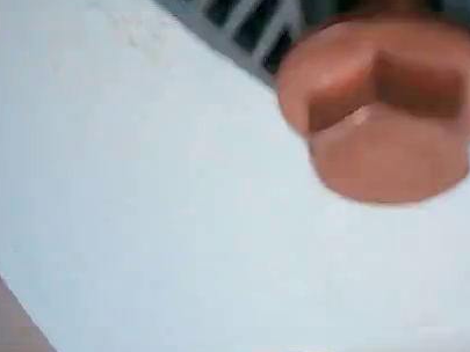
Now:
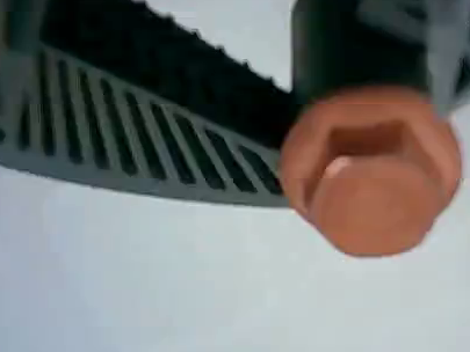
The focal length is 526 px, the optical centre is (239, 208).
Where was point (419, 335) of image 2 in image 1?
out of view
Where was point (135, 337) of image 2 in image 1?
out of view
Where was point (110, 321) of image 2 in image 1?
out of view
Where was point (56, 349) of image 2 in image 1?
out of view
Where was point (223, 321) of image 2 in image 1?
out of view
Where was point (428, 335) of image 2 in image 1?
out of view
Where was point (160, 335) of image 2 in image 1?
out of view
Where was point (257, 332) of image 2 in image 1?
out of view
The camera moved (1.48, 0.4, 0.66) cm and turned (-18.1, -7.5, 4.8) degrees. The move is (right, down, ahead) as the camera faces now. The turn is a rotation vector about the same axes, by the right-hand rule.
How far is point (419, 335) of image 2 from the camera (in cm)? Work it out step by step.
Match in image 1: out of view, so can't triangulate
Depth ≈ 27.6 cm
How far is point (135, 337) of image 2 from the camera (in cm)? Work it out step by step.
Match in image 1: out of view, so can't triangulate
Depth ≈ 24.5 cm
